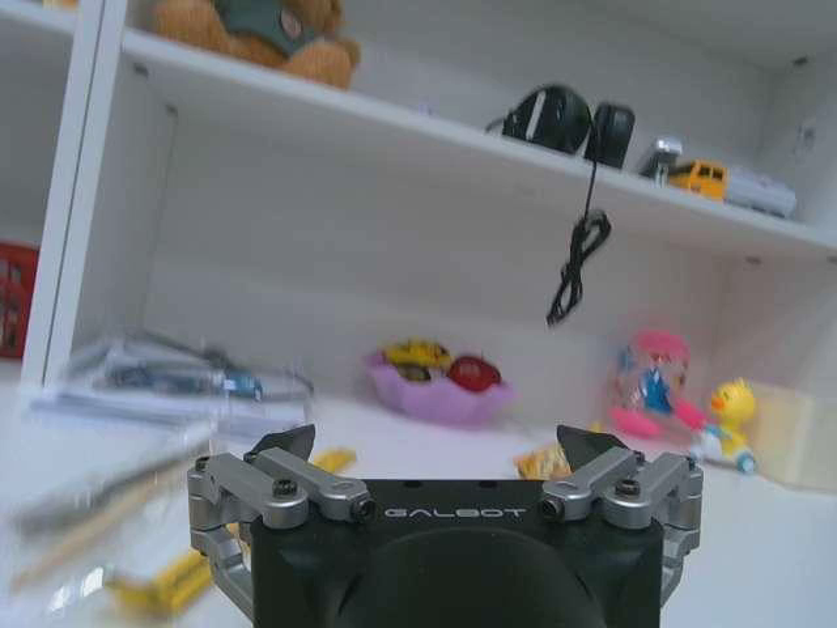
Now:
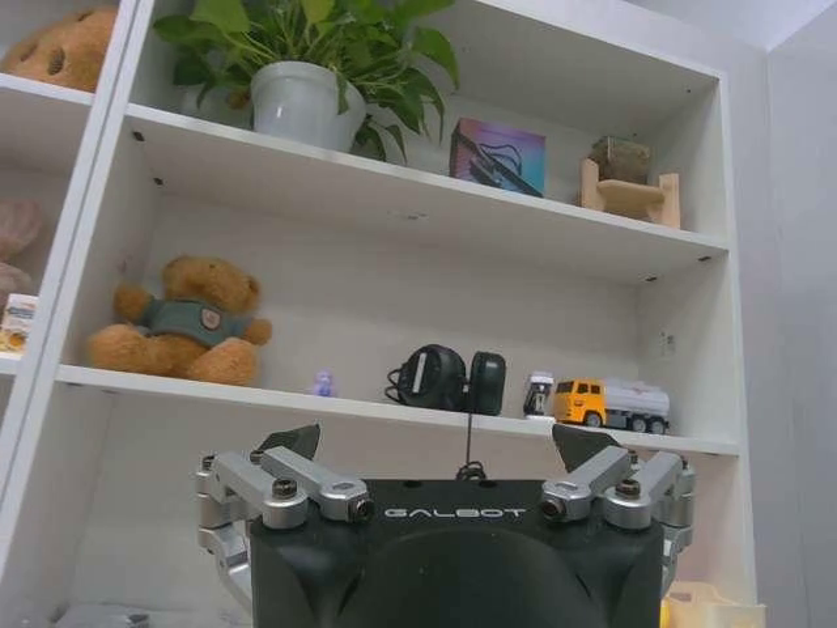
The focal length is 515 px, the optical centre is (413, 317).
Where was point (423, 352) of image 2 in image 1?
[542, 93]
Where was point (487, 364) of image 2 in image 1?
[615, 116]
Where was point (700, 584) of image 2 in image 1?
[782, 389]
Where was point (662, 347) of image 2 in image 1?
[795, 142]
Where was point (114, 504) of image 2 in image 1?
[180, 241]
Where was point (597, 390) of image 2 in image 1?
[719, 176]
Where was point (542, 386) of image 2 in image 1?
[667, 155]
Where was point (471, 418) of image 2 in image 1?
[595, 169]
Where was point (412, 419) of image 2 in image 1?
[531, 159]
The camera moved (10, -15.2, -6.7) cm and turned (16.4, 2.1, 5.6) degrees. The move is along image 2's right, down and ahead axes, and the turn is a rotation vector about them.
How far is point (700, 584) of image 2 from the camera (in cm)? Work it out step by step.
In image 1: (782, 389)
Lens distortion: small
Corrected for the turn = (782, 389) rotated by (-16.4, -2.1, -5.6) degrees = (793, 507)
Shift in x = 793 - 700 = 93 px
Pixels from centre = 793 - 413 = 380 px
Depth = (focal length * move right - pixels from centre * move ahead) / shift = (515 * 10 - 380 * (-6.7)) / 93 = (5150 - (-2546)) / 93 = 7696 / 93 = 82.8 cm
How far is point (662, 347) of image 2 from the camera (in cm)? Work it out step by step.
In image 1: (795, 142)
Lens distortion: small
Corrected for the turn = (795, 142) rotated by (-16.4, -2.1, -5.6) degrees = (735, 266)
Shift in y = 266 - 347 = -81 px
Pixels from centre = 266 - 317 = -51 px
Depth = (focal length * move down - pixels from centre * move ahead) / shift = (515 * (-15.2) - (-51) * (-6.7)) / (-81) = (-7828 - 341.7) / (-81) = -8169.7 / (-81) = 100.9 cm
